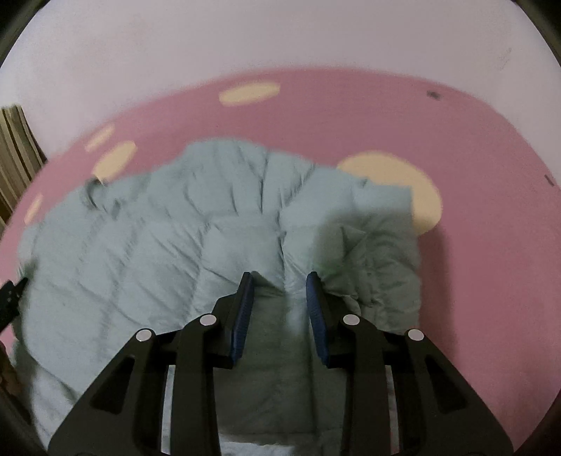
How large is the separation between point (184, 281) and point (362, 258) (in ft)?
0.36

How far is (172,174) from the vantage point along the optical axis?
0.20 metres

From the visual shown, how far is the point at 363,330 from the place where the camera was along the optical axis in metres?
0.07

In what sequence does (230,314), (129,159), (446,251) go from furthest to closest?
(129,159), (446,251), (230,314)

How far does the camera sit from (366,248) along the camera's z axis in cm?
12.1

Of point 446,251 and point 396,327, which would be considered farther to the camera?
point 446,251

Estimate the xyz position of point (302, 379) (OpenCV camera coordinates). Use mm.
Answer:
(12, 77, 92)

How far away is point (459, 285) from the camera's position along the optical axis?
12.2cm

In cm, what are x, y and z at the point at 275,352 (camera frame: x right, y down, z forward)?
(-0.2, 6.5, 10.2)

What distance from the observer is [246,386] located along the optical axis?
0.09 meters

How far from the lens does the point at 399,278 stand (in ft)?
0.36

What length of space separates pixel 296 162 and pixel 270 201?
4.7 centimetres

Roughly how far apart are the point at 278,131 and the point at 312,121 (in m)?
0.05

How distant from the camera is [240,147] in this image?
0.646 ft

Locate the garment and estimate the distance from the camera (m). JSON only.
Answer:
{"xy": [158, 239], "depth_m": 0.151}

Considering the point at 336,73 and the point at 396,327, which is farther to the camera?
the point at 336,73

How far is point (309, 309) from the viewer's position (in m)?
0.10

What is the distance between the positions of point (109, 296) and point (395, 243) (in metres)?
0.21
